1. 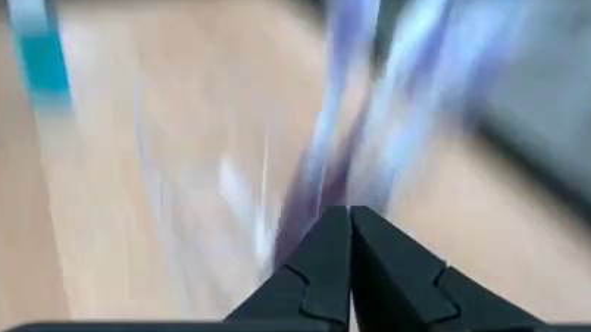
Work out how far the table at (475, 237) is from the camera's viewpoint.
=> About 30.9 cm from the camera.
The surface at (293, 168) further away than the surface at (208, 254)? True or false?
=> true
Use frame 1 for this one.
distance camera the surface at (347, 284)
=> Roughly 7.0 cm from the viewpoint.
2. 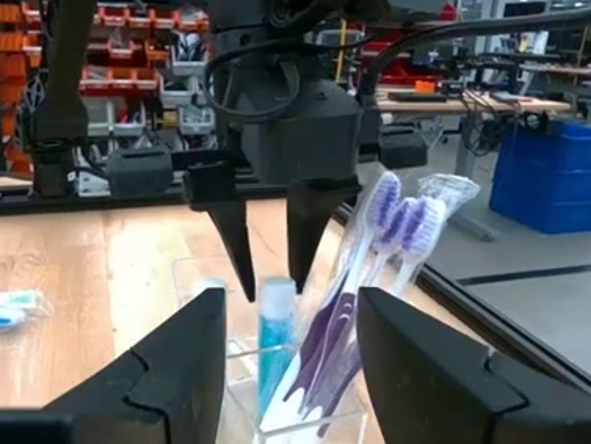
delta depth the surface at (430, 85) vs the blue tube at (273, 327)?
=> Depth difference is 257.7 cm.
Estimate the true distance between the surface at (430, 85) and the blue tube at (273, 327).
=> ~280.1 cm
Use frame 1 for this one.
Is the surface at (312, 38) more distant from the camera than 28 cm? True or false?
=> true
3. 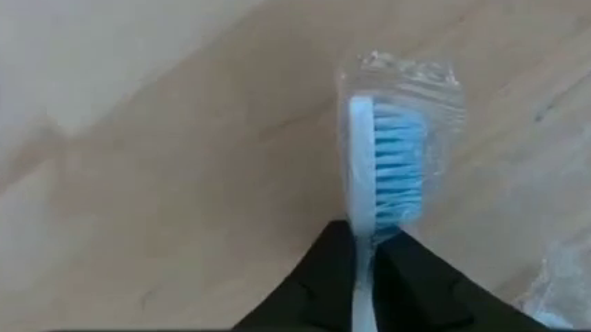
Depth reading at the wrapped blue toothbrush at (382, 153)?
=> It's roughly 8.7 cm from the lens.
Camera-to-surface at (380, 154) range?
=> The depth is 8.7 cm.
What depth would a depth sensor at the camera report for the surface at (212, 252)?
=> Maybe 10.5 cm.
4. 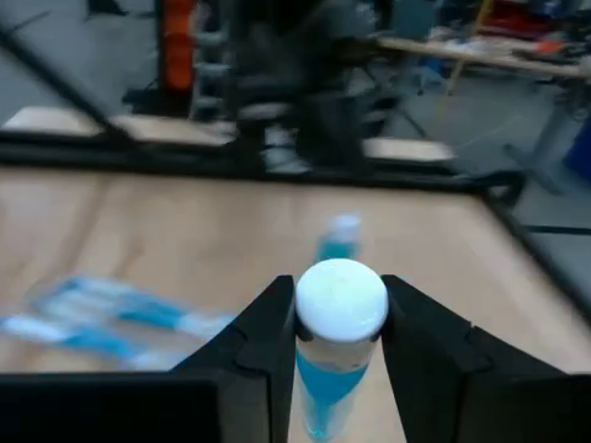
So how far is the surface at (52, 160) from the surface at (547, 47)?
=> 271.2 cm
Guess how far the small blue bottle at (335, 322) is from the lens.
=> 9.5 cm or so.
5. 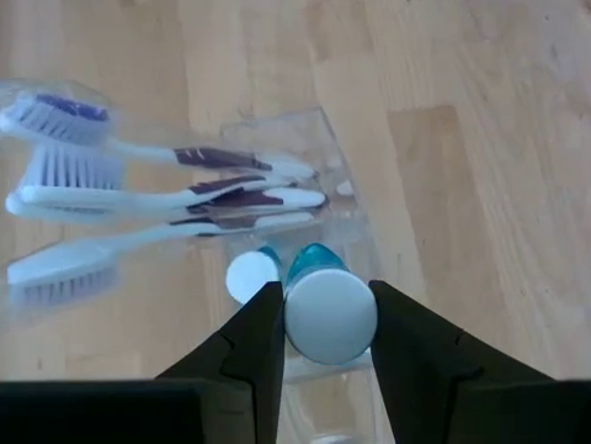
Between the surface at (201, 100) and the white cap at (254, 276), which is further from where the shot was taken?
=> The surface at (201, 100) is further.
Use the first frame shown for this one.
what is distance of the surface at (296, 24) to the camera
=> 53.0 cm from the camera.
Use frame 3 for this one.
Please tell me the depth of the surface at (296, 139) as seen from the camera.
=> Somewhere near 10.0 cm.
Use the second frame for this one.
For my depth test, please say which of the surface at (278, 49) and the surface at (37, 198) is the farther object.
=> It's the surface at (37, 198).
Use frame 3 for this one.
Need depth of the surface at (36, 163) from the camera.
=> 9.8 cm or so.
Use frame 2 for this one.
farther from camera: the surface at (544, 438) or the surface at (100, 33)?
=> the surface at (100, 33)
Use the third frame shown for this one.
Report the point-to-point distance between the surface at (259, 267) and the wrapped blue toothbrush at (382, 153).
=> approx 4.2 cm
